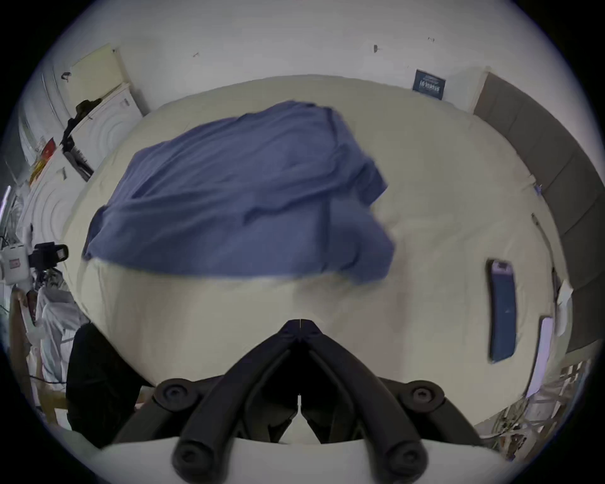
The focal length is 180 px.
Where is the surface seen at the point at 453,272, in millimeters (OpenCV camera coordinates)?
(188, 37, 170)

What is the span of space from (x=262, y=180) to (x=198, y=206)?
99 mm

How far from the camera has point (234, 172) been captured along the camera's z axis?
0.253 m

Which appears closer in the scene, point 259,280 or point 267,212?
point 259,280

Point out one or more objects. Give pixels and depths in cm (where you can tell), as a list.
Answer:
- dark phone (503, 307)
- shirt (234, 202): 22.4 cm

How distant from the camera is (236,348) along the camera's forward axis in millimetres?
156

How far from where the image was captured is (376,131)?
0.303m

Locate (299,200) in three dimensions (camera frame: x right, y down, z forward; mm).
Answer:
(-3, -51, 215)

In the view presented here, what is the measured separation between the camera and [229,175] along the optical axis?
0.822 feet

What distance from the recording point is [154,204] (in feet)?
0.763

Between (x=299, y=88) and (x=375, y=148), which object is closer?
(x=375, y=148)

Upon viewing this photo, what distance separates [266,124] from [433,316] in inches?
16.01

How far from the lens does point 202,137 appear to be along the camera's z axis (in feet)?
1.038

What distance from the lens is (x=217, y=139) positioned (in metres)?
0.302

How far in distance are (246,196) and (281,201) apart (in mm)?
50

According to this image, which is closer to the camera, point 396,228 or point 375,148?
point 396,228

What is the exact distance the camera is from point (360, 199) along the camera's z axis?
213mm

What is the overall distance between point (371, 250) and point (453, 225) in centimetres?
15.2
